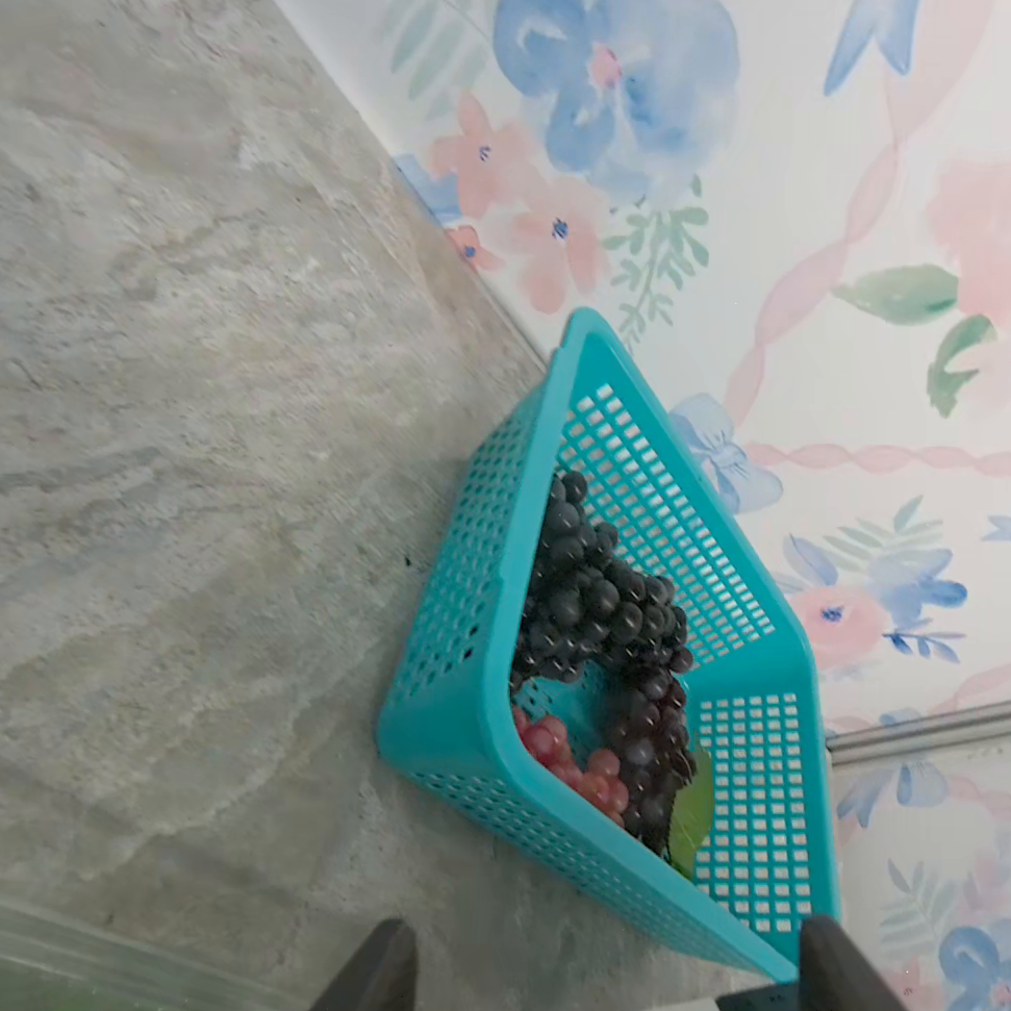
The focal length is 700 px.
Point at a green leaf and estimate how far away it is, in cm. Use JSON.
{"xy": [907, 294], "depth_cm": 51.8}
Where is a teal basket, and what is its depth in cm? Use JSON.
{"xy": [587, 424], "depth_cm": 42.4}
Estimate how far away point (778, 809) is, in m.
0.498
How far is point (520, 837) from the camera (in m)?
0.336
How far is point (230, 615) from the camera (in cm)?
27.2
